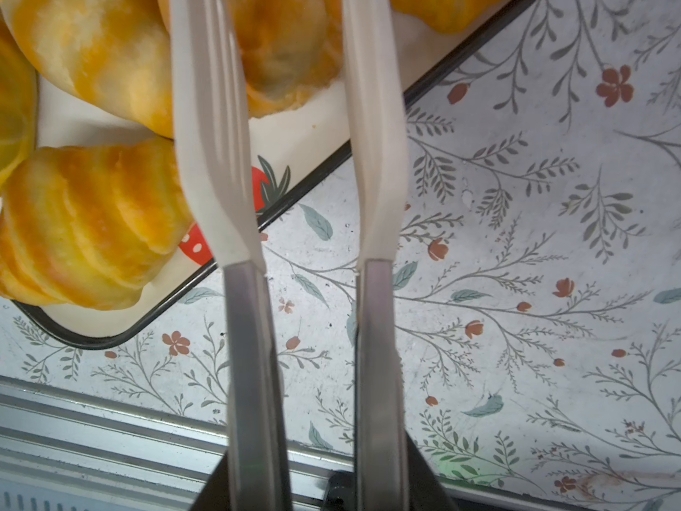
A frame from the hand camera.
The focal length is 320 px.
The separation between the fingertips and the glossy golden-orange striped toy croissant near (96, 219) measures 0.131 metres.
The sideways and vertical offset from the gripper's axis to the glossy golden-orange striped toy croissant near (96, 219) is 0.101 metres to the left and 0.035 metres up.
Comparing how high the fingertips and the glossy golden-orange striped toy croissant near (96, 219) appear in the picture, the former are lower.
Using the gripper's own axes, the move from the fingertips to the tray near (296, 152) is 0.012 metres to the left, 0.056 metres up and 0.119 metres forward.
